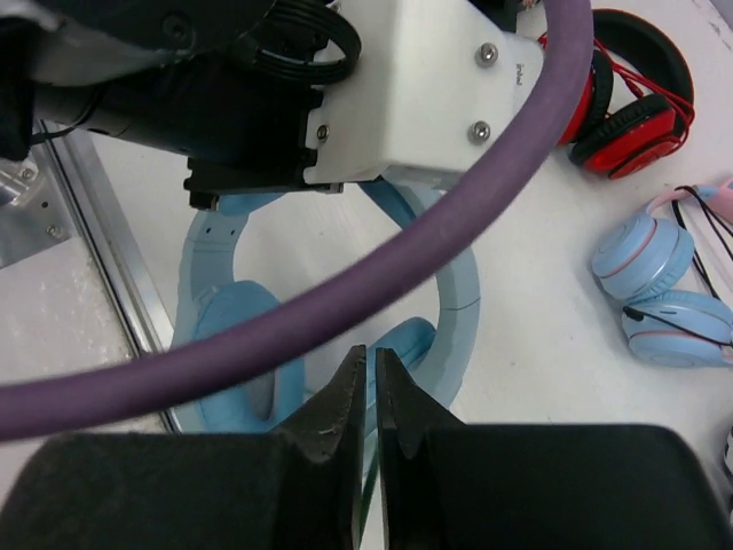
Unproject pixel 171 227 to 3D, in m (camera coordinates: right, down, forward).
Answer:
(-0.193, -0.049, 0.430)

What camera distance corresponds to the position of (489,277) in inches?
17.31

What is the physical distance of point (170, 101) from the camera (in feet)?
0.43

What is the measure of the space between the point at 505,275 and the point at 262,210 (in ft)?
0.81

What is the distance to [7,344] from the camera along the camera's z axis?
0.39 m

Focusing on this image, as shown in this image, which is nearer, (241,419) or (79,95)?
(79,95)

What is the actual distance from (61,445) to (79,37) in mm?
60

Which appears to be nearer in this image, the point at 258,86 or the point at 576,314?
the point at 258,86

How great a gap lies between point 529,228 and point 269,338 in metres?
0.43

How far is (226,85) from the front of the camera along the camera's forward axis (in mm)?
137

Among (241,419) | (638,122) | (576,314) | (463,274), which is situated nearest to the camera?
(463,274)

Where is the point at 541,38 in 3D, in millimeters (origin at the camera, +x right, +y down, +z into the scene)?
(186, -264, 492)

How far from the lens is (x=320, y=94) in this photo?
145 mm

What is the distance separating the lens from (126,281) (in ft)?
1.38

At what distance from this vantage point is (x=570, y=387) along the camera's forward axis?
0.42 metres

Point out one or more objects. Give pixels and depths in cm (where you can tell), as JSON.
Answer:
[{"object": "thin green cable", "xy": [367, 489]}, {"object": "headphones", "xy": [458, 287], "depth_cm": 21.7}, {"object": "purple hose", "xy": [402, 265], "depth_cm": 5.8}]

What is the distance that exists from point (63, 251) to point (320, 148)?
0.38 m

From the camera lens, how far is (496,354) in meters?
0.42
